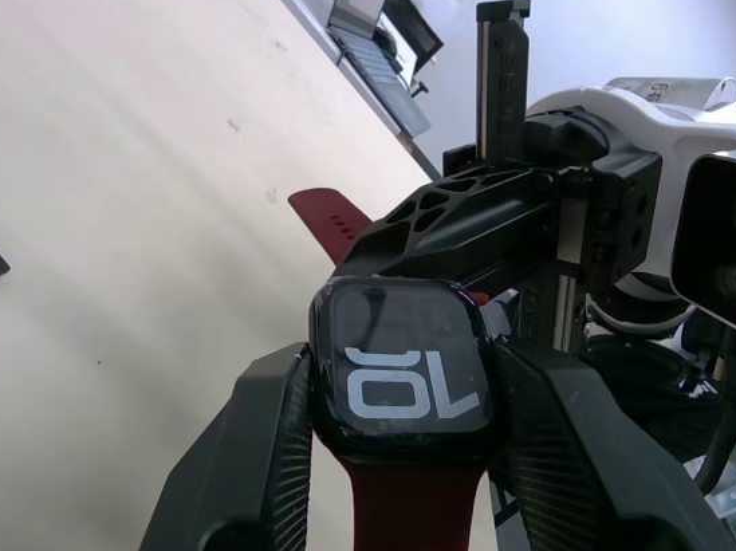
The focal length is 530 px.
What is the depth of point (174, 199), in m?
0.222
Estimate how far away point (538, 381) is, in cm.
7.7
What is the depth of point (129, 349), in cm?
16.4
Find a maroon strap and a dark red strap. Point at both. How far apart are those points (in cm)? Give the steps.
Maroon strap: at (412, 510), depth ≈ 9.0 cm
Dark red strap: at (331, 217), depth ≈ 17.0 cm
Offset in the image plane ≈ 6.6 cm
Depth offset = 17.0 - 9.0 = 8.0 cm
Total distance = sqrt(offset in the image plane^2 + depth offset^2) = sqrt(6.6^2 + 8.0^2) = 10.4 cm
